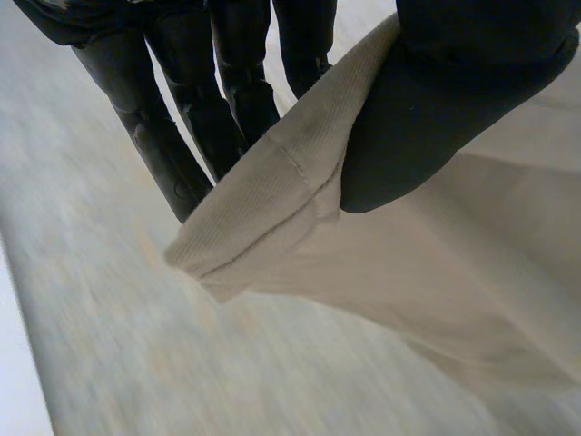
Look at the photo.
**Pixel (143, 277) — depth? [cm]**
Maybe 59.1 cm.

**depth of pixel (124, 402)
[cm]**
About 53.6 cm.

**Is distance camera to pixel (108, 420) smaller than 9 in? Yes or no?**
no

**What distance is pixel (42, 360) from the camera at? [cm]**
55.7 cm from the camera.

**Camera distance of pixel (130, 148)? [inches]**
Around 23.2 in.

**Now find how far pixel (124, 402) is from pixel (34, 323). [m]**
Close to 0.195 m.

